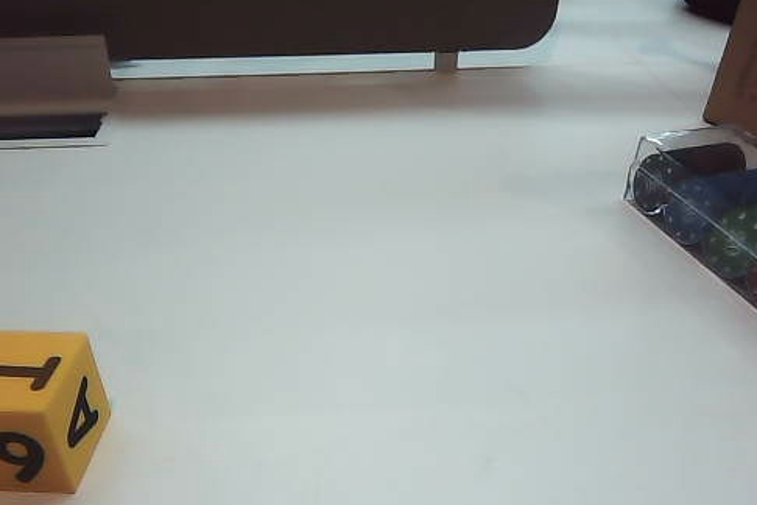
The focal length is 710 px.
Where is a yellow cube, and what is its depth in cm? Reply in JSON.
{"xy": [14, 412], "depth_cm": 27.8}
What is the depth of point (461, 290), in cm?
42.7
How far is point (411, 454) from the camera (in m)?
0.33
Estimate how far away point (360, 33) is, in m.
0.68
